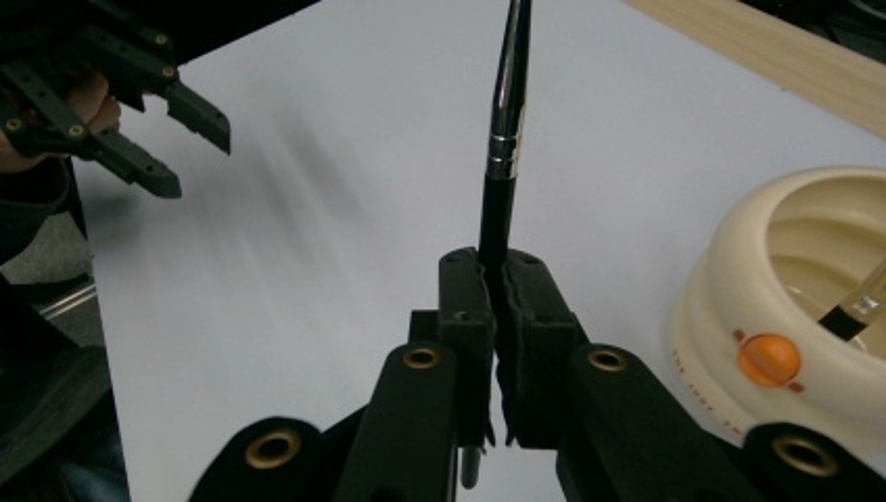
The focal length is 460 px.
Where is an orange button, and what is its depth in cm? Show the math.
Position in the image: (767, 354)
Edge pixels: (750, 379), (789, 340)
Size in the image = √((789 - 750)² + (379 - 340)²) = 55 px
Actual size ≈ 2.0 cm
Depth = focal length × actual size / size in the image = 460 × 2.0 / 55 = 16.7 cm
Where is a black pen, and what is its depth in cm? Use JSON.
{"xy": [508, 99], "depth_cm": 8.5}
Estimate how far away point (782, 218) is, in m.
0.20
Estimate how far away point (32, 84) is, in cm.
22.5
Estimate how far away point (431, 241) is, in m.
0.31
